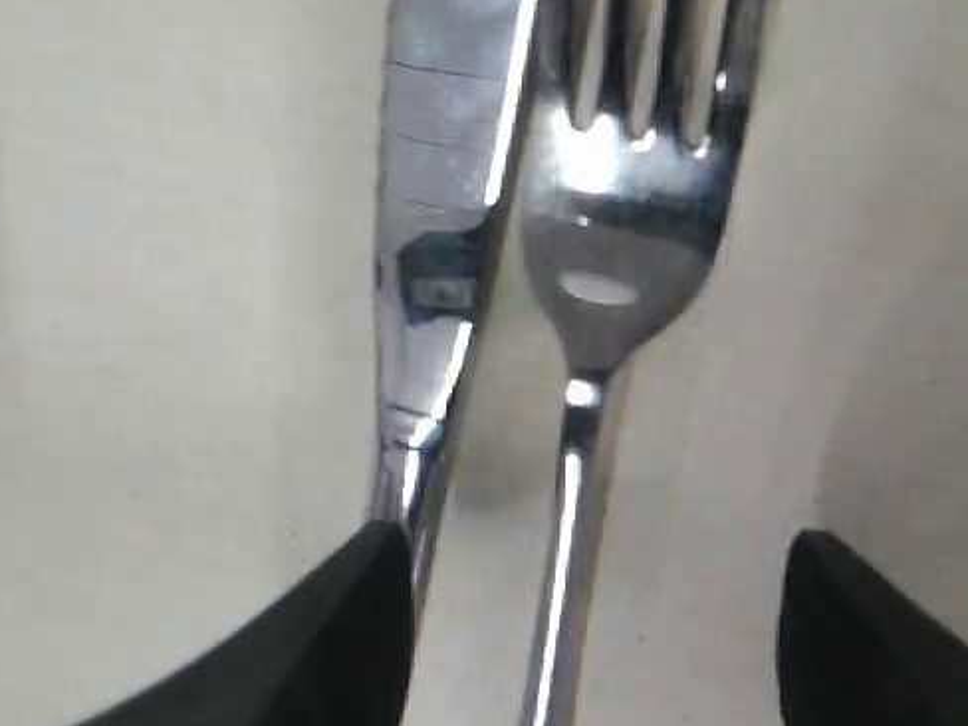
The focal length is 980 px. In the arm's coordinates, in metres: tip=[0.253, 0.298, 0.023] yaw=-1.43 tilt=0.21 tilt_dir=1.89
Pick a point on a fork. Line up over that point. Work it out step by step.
Fork: at (647, 30)
Spot straight below the gripper: (611, 526)
Offset right in the image ≈ 0.002 m
Offset up in the image ≈ 0.068 m
Image right, in the arm's axes = (cos(yaw), sin(yaw)) = (cos(-1.43), sin(-1.43)) = (0.140, -0.990)
Image up, in the arm's axes = (-sin(yaw), cos(yaw)) = (0.990, 0.140)
Move = offset right × image right + offset up × image up = 0.002 × (0.140, -0.990) + 0.068 × (0.990, 0.140) = (0.068, 0.008) m
Target = tip + move = (0.253, 0.298) + (0.068, 0.008) = (0.321, 0.306) m
Length of the move = √(0.068² + 0.008²) = 0.068 m
Lined up to begin with (within 0.02 m)? 0.068 ≥ 0.02, so no
